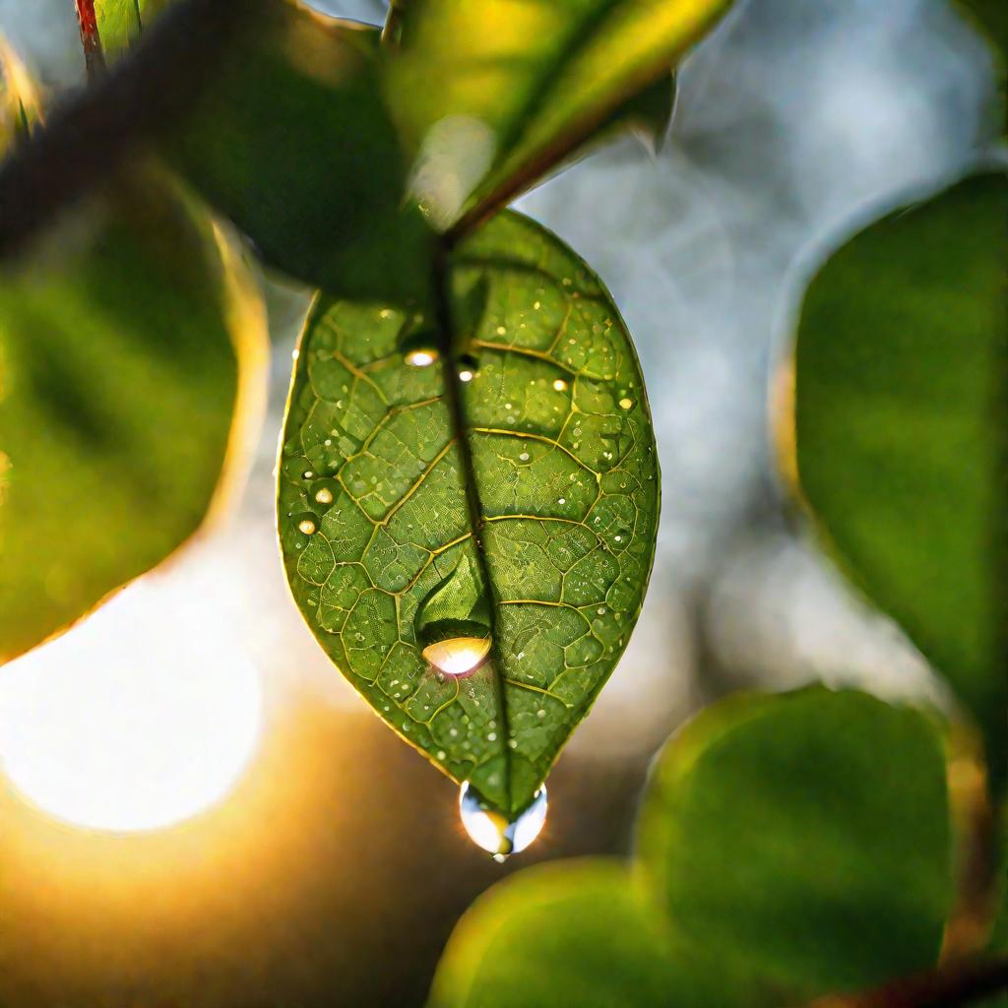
Measured point to point, the green leaf at pixel x=526, y=504 and the glistening water bead at pixel x=499, y=826 are 18 millimeters apart.
The camera is separated from the green leaf at pixel x=526, y=504 by 74 millimeters.
The camera is separated from the glistening water bead at pixel x=499, y=826 by 73 millimeters.
When the point at x=817, y=787 and the point at x=393, y=477 are compared by camera distance, the farther is the point at x=817, y=787.
The point at x=438, y=233 is at a depth of 71 millimeters.
The camera depth at the point at x=81, y=502 is 76 millimeters.
